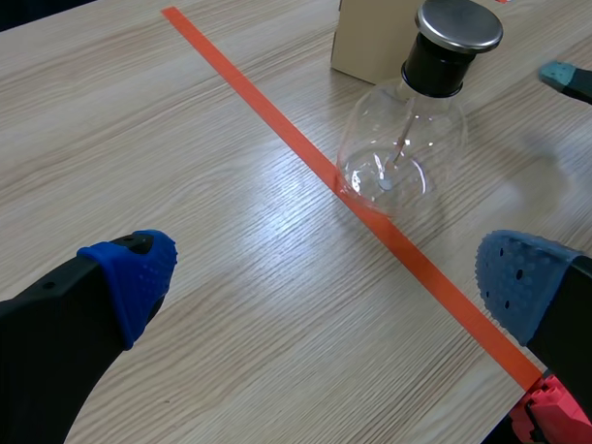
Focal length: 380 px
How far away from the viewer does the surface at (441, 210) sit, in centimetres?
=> 32.7 centimetres
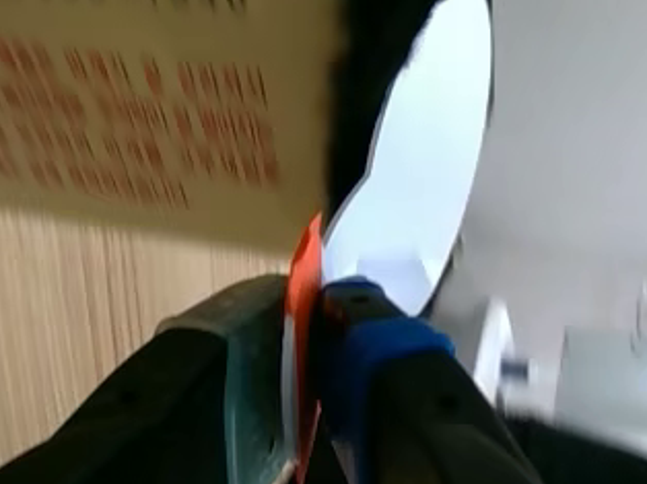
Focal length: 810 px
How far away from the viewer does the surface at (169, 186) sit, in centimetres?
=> 16.5 centimetres
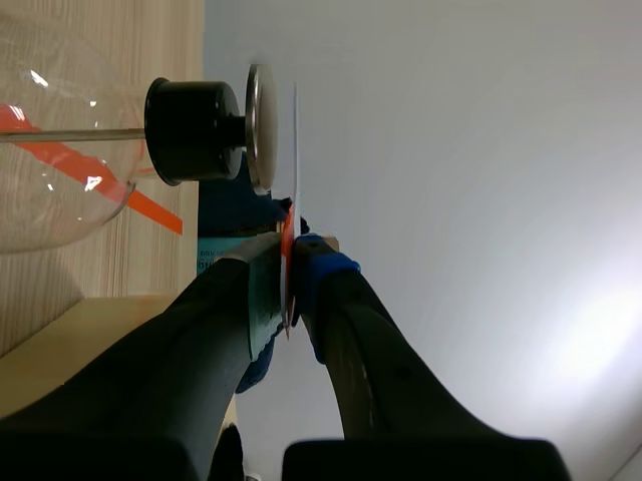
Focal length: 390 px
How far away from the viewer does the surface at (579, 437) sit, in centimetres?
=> 192.9 centimetres
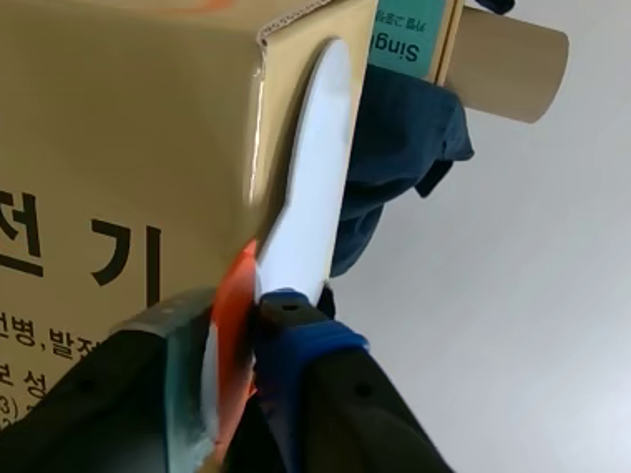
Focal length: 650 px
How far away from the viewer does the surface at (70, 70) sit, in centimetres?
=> 12.0 centimetres
